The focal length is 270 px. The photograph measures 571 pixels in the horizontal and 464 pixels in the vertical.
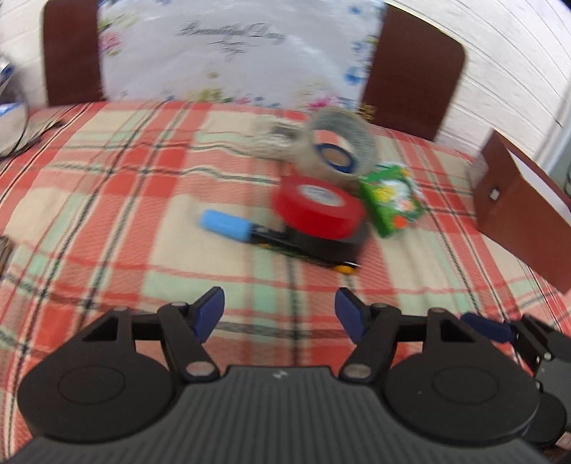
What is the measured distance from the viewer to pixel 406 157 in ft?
1.237

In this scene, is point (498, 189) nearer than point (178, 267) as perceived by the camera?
No

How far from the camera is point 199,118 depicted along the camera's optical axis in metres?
0.340

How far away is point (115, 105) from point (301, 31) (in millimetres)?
328

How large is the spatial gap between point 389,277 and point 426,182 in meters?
0.208

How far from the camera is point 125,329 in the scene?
72 mm

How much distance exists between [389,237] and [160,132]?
0.979ft

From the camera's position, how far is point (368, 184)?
9.71 inches

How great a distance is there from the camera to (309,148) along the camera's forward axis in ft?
0.821

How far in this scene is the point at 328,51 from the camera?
35.8cm

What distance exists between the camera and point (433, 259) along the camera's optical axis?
0.795 ft

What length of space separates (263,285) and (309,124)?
162mm

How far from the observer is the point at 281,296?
18.7cm

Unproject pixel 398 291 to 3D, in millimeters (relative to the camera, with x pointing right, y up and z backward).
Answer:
(103, -53, -207)

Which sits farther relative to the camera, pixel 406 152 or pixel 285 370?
pixel 406 152

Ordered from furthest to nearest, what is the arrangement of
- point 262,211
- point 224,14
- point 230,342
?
point 224,14, point 262,211, point 230,342

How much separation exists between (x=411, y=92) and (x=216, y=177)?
1.307ft

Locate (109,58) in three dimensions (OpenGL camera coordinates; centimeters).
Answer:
(-29.0, 29.7, -31.8)

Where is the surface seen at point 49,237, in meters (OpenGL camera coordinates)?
(-0.207, -0.007, -0.175)

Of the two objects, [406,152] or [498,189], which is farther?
[406,152]

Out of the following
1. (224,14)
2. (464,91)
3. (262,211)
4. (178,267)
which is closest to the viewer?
(178,267)

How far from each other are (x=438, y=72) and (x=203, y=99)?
1.435 ft

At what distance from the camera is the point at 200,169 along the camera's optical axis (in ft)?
0.870
